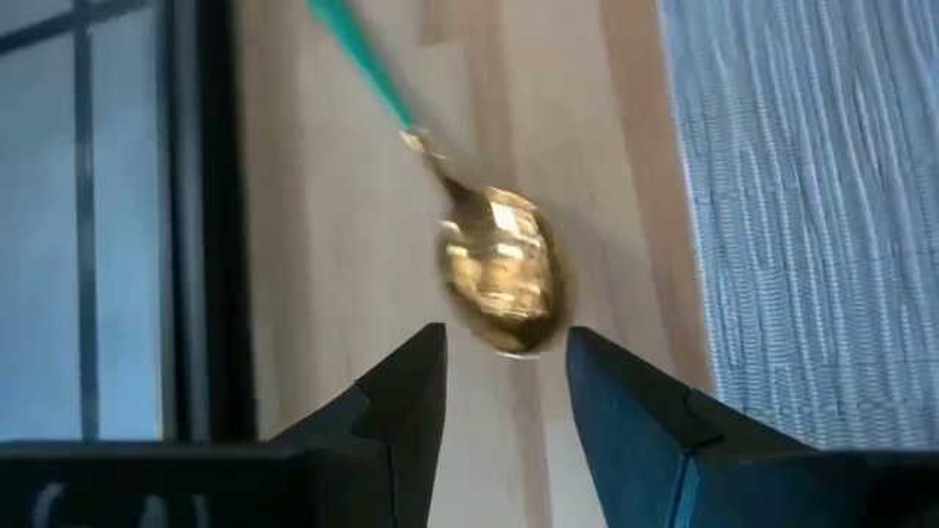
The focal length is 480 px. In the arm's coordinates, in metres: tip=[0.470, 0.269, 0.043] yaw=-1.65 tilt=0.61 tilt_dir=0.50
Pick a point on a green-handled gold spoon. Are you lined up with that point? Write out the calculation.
Green-handled gold spoon: at (496, 272)
Going straight down, the gripper lands at: (535, 350)
Offset right in the image ≈ -0.009 m
Offset up in the image ≈ 0.021 m
Image right, in the arm's axes = (cos(yaw), sin(yaw)) = (cos(-1.65), sin(-1.65)) = (-0.079, -0.997)
Image up, in the arm's axes = (-sin(yaw), cos(yaw)) = (0.997, -0.079)
Move = offset right × image right + offset up × image up = -0.009 × (-0.079, -0.997) + 0.021 × (0.997, -0.079) = (0.022, 0.007) m
New position = tip + move = (0.470, 0.269) + (0.022, 0.007) = (0.492, 0.276) m
Length of the move = √(0.022² + 0.007²) = 0.023 m
Lined up (within 0.02 m)? 0.023 ≥ 0.02, so no
